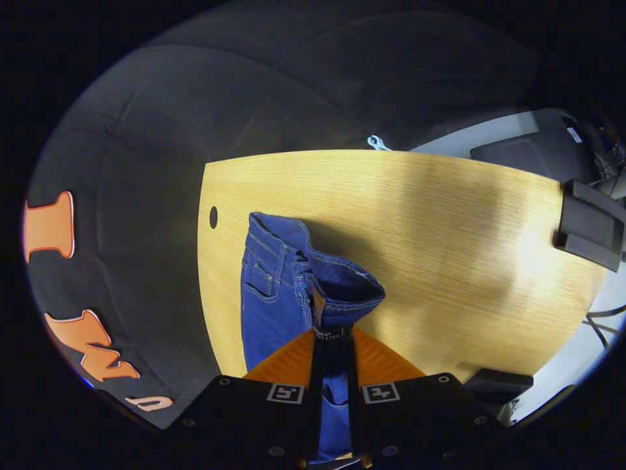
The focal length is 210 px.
Operator: Need the farther of the point at column 274, row 324 and the point at column 229, row 315 from the camera.
Robot: the point at column 229, row 315
Operator: Need the farther of the point at column 259, row 229 and the point at column 237, row 126 from the camera.
Robot: the point at column 237, row 126
Operator: Need the farther of the point at column 211, row 109 and the point at column 417, row 177 from the camera.
Robot: the point at column 211, row 109
Operator: How far from the camera would you say the point at column 439, row 218 is? Give it in centimeters.
Robot: 14.2 cm
